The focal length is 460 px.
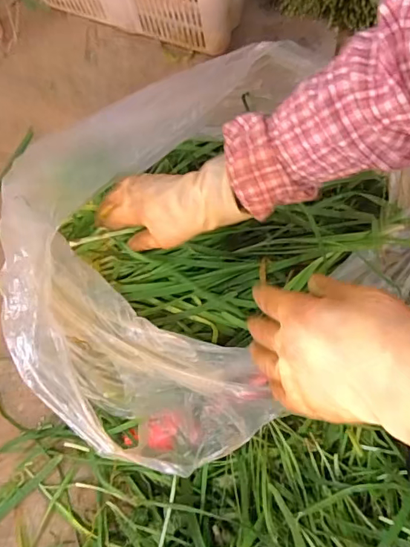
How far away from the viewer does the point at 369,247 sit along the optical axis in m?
0.59

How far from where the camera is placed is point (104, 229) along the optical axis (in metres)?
0.53

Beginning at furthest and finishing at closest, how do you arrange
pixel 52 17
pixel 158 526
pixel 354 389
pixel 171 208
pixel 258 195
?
pixel 52 17 > pixel 158 526 > pixel 171 208 > pixel 258 195 > pixel 354 389

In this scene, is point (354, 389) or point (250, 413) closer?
point (354, 389)

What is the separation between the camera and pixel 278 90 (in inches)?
26.79

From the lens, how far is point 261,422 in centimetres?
51.0

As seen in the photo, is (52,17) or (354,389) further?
(52,17)

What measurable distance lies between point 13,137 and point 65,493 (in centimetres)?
59.2

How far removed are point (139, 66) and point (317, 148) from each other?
22.78 inches

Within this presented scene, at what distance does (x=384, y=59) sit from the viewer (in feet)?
0.98

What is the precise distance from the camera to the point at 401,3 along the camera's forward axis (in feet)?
0.94

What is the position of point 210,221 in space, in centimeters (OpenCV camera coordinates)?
(0.8, -5.3, 47.5)

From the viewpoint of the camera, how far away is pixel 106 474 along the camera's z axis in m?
0.63

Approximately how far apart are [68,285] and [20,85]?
1.710 ft

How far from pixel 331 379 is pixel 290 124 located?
0.22 metres

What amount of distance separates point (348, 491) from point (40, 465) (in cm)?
41.5

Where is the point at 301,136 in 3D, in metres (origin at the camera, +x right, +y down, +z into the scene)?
(0.083, -0.115, 0.382)

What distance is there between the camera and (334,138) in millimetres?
363

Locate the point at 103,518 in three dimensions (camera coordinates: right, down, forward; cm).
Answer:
(-13.0, 32.4, 61.4)

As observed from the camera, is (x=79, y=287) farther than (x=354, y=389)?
Yes

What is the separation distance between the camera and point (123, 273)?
57.6 centimetres

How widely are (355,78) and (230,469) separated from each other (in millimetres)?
485

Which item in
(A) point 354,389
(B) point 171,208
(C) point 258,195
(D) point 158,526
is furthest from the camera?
(D) point 158,526
